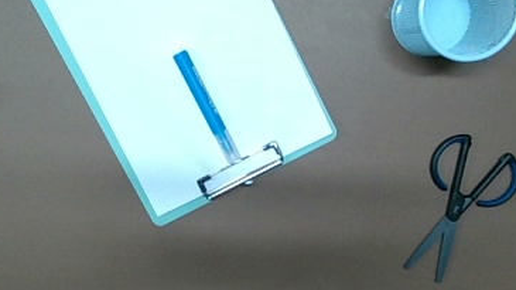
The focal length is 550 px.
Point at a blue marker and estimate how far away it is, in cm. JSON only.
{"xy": [190, 72], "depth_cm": 56.5}
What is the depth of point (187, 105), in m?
0.581
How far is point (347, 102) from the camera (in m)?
0.578
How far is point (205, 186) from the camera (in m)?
0.588
